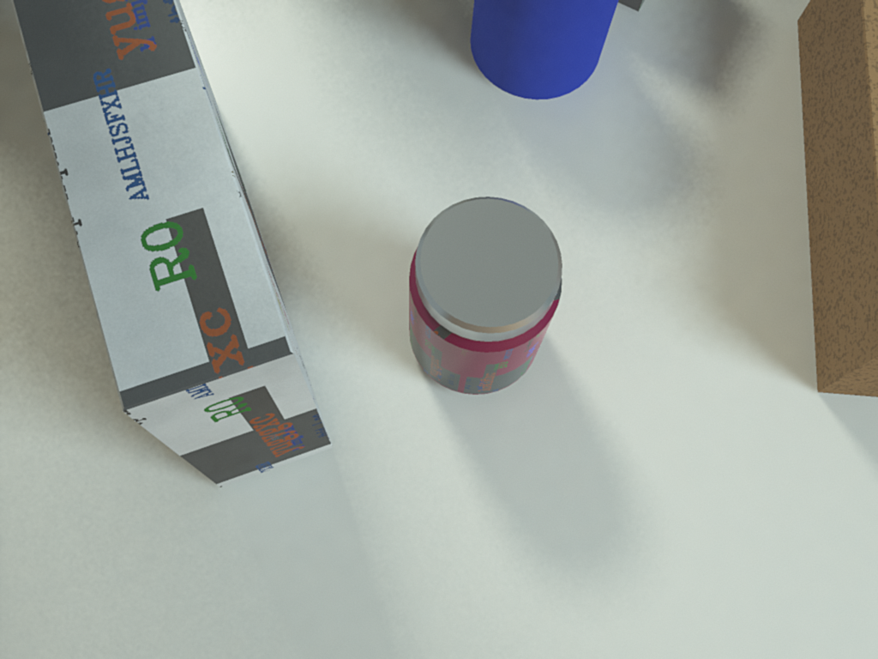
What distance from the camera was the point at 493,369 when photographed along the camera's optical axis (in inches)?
16.47

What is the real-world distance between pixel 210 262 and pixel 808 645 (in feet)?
1.066

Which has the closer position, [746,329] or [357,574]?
[357,574]

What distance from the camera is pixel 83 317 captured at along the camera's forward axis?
18.65 inches

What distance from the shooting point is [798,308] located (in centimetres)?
48.7

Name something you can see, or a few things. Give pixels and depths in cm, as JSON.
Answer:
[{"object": "jar", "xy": [483, 293], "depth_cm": 37.9}]

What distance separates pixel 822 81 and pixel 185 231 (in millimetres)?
357

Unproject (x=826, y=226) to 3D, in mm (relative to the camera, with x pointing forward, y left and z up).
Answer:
(477, -199, 53)

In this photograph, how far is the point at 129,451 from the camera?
45.3 cm

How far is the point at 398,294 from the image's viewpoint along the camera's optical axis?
0.482 m

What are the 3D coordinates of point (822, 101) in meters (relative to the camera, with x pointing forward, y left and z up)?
(0.495, -0.204, 0.121)

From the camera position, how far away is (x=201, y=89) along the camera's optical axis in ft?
1.090

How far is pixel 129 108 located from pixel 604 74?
29.2 cm

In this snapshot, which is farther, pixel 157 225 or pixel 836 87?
pixel 836 87

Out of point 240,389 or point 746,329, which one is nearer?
point 240,389

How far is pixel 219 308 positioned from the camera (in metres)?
0.307

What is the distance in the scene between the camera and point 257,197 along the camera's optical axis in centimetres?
49.7

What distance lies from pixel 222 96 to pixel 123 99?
192 millimetres
